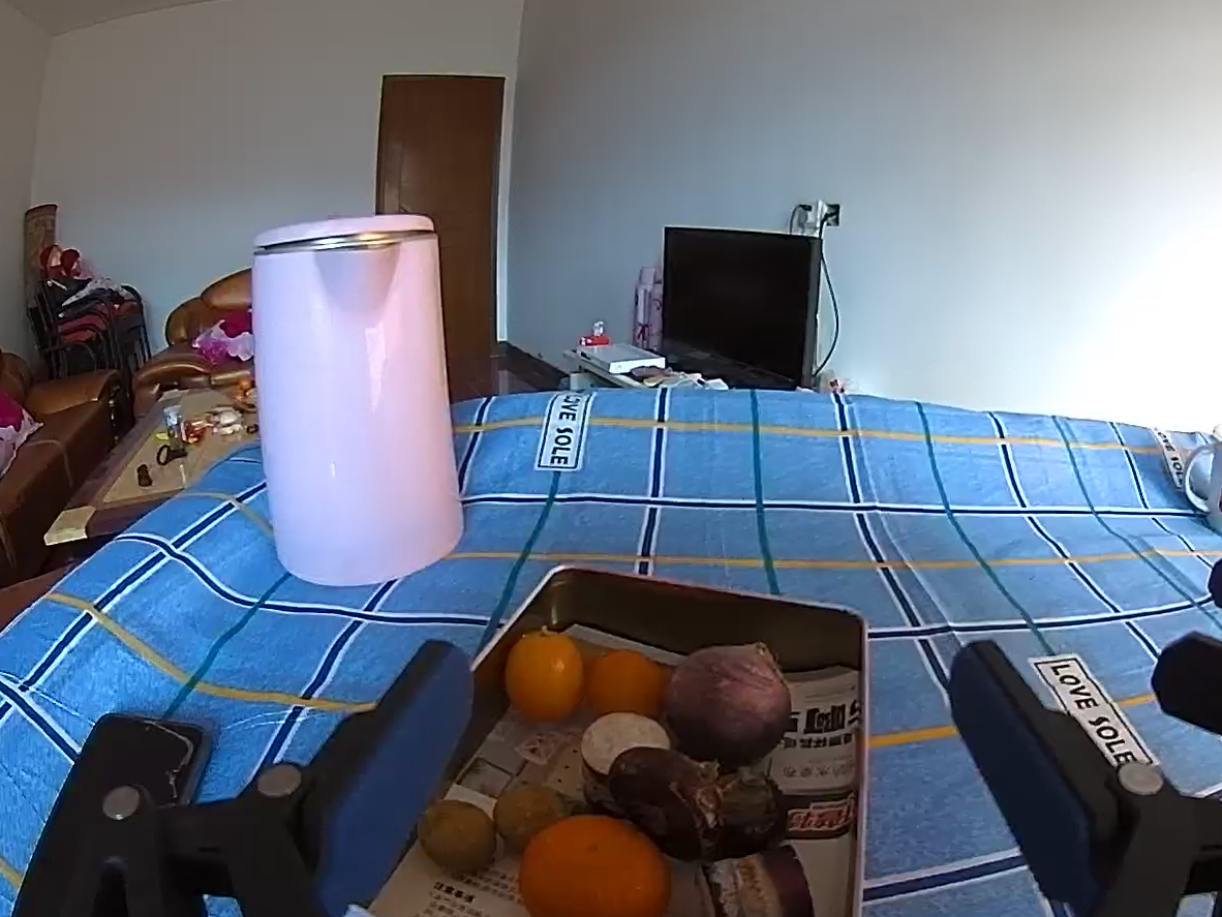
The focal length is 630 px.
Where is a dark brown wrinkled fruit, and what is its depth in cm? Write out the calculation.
Pixel: (727, 710)
Endpoints: (673, 733), (783, 678)
Size in pixels = √((783 - 673)² + (733 - 678)²) = 123 px
Actual size ≈ 4.7 cm
Distance from the camera = focal length · actual size / size in pixels = 630 · 4.7 / 123 = 24.1 cm
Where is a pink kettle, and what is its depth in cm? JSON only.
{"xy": [348, 308], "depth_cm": 29.3}
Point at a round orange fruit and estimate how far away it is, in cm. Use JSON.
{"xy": [589, 878], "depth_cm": 15.3}
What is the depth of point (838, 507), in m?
0.479
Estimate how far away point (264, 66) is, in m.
2.628
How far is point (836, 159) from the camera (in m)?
1.730
